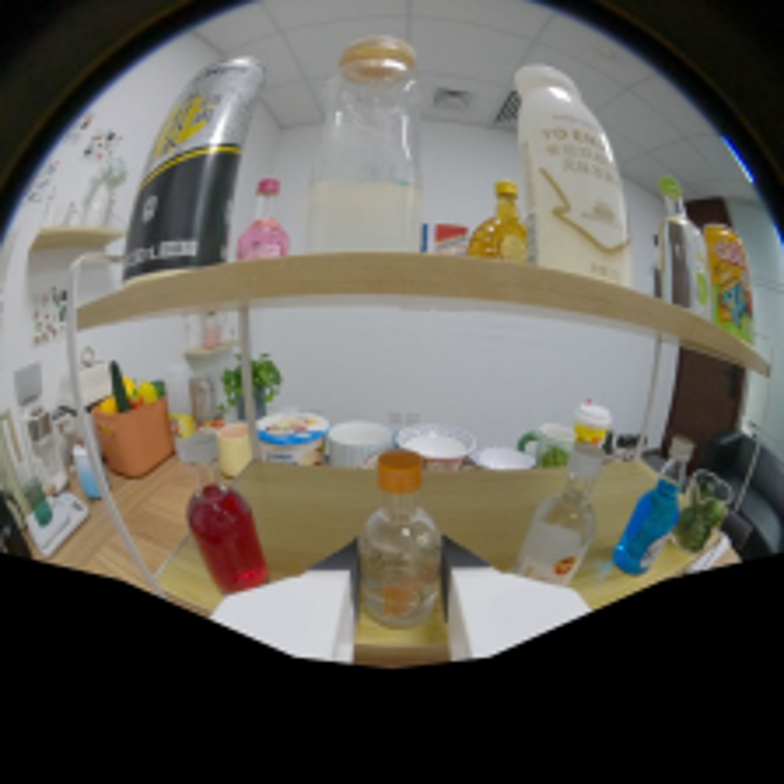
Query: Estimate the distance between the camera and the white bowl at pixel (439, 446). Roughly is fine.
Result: 54 centimetres
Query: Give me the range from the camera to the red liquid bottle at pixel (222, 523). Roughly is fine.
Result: 12 centimetres
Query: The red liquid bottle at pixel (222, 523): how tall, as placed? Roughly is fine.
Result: 9 centimetres
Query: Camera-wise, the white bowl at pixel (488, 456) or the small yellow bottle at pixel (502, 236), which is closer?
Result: the small yellow bottle
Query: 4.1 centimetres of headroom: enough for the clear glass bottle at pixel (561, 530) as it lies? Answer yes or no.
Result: no
